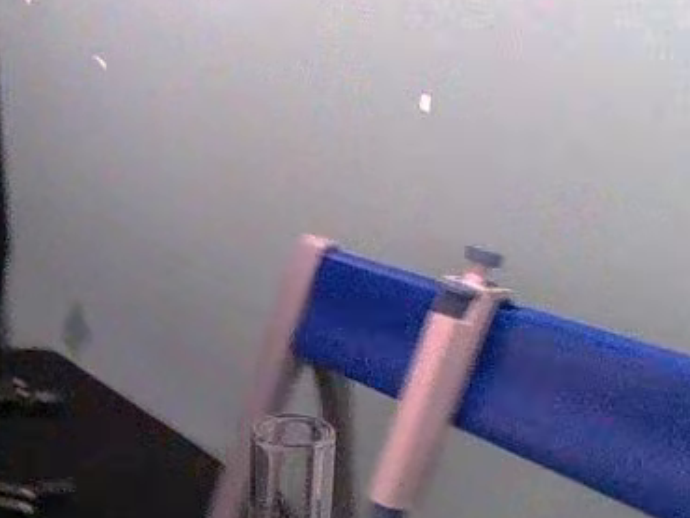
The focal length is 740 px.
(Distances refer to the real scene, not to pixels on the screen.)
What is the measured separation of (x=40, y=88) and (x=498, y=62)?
24.66 inches

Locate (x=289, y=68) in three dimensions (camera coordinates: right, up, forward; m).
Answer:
(-0.046, 0.154, 0.611)

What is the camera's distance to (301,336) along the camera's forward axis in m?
0.456

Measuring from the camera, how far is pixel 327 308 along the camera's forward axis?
1.468ft

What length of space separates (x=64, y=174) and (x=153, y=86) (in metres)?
0.217

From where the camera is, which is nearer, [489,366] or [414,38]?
[489,366]

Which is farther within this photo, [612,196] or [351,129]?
[351,129]

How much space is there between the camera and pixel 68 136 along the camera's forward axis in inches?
33.85

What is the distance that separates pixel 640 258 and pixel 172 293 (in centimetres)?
46.4

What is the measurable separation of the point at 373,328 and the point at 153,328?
41.9 centimetres

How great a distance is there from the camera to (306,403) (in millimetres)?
626

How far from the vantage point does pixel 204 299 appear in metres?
0.715

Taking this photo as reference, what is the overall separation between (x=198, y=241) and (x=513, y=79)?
1.143ft

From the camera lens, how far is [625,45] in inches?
17.40

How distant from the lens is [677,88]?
0.426m

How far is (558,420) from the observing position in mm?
349

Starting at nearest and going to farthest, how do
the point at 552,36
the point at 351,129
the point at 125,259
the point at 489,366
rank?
the point at 489,366, the point at 552,36, the point at 351,129, the point at 125,259

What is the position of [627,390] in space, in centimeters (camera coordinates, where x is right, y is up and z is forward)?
(12.2, -5.8, 33.3)

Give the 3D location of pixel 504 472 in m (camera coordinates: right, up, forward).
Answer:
(0.109, -0.147, 0.510)

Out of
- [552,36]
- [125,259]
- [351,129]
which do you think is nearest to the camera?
[552,36]

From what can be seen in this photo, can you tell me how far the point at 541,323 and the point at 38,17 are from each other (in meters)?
0.765

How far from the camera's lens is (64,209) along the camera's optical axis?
2.902ft

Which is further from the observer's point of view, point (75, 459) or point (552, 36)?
point (75, 459)
